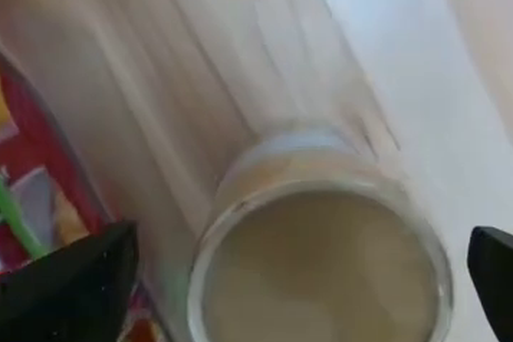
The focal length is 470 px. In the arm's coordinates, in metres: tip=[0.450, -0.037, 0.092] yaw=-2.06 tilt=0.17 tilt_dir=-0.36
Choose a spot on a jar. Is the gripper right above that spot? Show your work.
Jar: at (316, 280)
Where the gripper would land: (308, 244)
Offset right in the picture ≈ 0.001 m
Offset up in the picture ≈ -0.005 m
Picture right, in the arm's axes = (cos(yaw), sin(yaw)) = (cos(-2.06), sin(-2.06)) = (-0.470, -0.883)
Picture up, in the arm's axes = (-sin(yaw), cos(yaw)) = (0.883, -0.470)
Move = offset right · picture right + offset up · picture up = 0.001 · (-0.470, -0.883) + (-0.005) · (0.883, -0.470) = (-0.005, 0.001) m
Goal = tip + move = (0.450, -0.037) + (-0.005, 0.001) = (0.445, -0.036) m
Length of the move = √((-0.005)² + 0.001²) = 0.005 m
Lined up (within 0.02 m)? 0.005 < 0.02, so yes
